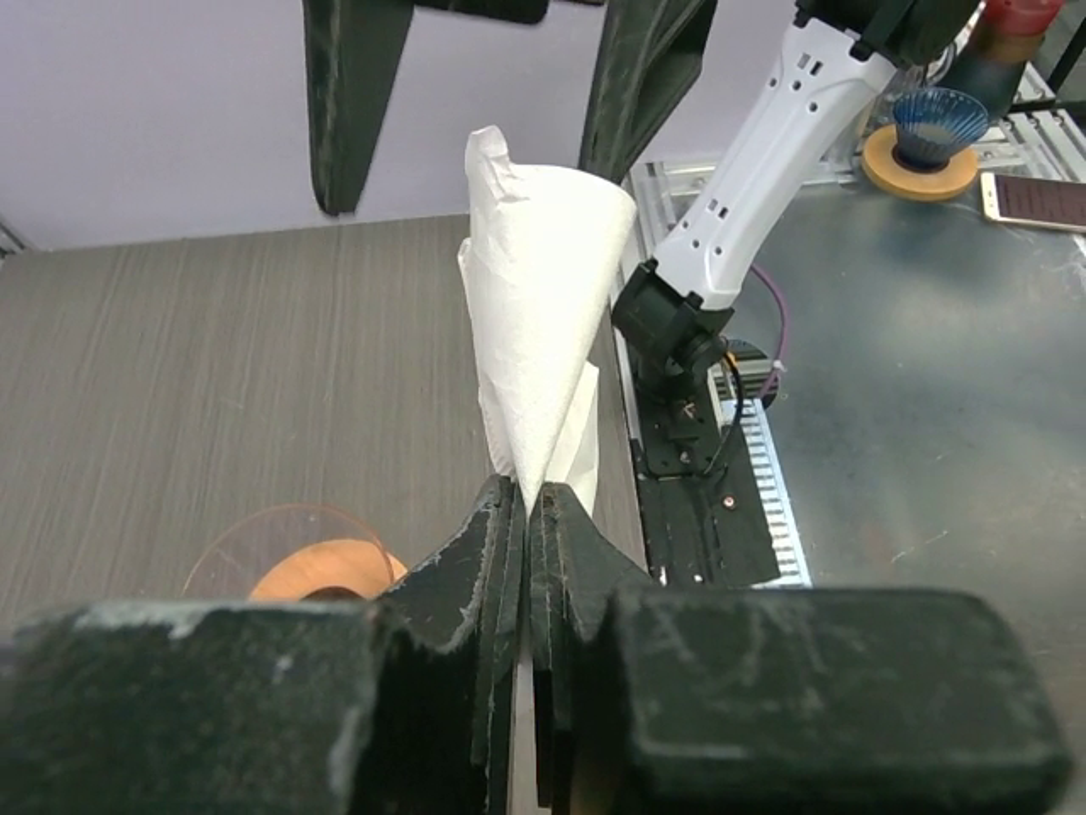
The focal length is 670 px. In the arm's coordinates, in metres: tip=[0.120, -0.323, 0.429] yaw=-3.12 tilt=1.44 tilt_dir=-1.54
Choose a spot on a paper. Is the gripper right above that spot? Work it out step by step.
Paper: at (540, 253)
Spot straight below the gripper: (529, 492)
Gap right in the image ~ 0.006 m
Gap up in the image ~ 0.029 m
Image right, in the arm's axes = (cos(yaw), sin(yaw)) = (cos(-3.12), sin(-3.12)) = (-1.000, -0.022)
Image up, in the arm's axes = (-sin(yaw), cos(yaw)) = (0.022, -1.000)
Move = gap right * image right + gap up * image up = 0.006 * (-1.000, -0.022) + 0.029 * (0.022, -1.000) = (-0.005, -0.029) m
New position = tip + move = (0.120, -0.323) + (-0.005, -0.029) = (0.115, -0.352) m
Distance to move = sqrt((-0.005)**2 + (-0.029)**2) = 0.029 m
Lined up (within 0.02 m)? 0.029 >= 0.02, so no
